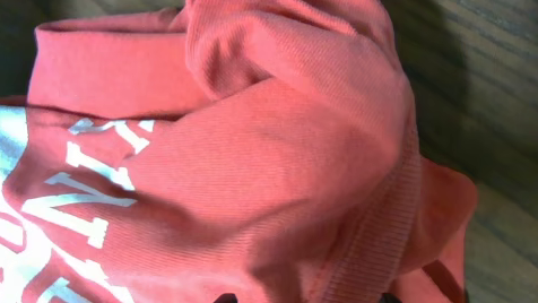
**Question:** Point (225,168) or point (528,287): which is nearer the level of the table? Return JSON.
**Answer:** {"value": "point (528,287)"}

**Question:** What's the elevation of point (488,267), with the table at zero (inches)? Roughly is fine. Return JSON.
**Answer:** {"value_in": 0}

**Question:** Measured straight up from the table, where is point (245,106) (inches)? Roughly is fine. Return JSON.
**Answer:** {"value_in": 1}

